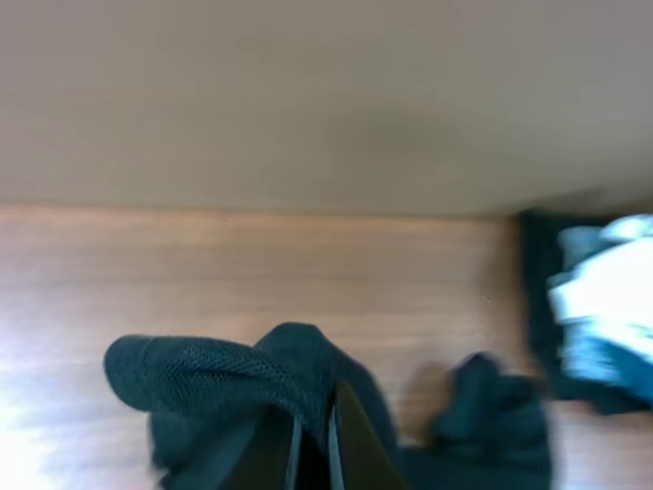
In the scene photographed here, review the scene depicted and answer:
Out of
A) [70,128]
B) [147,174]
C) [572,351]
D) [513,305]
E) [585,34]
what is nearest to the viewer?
[585,34]

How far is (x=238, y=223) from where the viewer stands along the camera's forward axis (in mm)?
547

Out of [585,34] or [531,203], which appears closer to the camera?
[585,34]

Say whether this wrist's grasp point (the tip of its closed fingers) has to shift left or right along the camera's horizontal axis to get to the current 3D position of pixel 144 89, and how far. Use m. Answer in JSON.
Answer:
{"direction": "left", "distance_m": 0.144}

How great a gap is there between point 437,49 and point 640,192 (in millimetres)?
423

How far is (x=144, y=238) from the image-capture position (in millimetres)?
514

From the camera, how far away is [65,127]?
0.383 metres

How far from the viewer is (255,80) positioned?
35.6 centimetres

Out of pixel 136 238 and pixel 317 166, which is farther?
pixel 136 238

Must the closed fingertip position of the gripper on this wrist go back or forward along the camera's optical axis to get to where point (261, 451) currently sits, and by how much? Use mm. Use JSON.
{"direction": "back", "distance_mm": 31}

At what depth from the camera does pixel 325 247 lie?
0.556 metres

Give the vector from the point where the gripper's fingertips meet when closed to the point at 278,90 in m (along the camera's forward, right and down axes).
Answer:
(0.272, -0.038, -0.162)

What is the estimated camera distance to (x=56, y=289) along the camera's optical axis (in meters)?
0.465

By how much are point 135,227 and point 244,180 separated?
0.149m

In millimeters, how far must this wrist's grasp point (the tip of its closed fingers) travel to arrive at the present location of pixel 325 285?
436

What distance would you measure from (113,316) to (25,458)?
14.5 centimetres

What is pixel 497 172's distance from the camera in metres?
0.515

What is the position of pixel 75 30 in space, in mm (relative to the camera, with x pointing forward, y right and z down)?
(299, -173, -148)

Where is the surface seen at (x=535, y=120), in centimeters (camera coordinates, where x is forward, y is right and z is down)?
(43.2, 20.4, -12.2)

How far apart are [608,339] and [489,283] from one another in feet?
0.481

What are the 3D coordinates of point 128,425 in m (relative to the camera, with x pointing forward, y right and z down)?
(0.416, -0.189, 0.172)

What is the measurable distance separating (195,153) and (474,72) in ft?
0.872

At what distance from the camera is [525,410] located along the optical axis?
44.3 cm

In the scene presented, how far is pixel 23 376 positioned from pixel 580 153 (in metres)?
0.623

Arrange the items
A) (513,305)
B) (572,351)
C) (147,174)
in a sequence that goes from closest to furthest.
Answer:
(147,174) → (572,351) → (513,305)

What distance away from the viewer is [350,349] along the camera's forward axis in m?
0.495
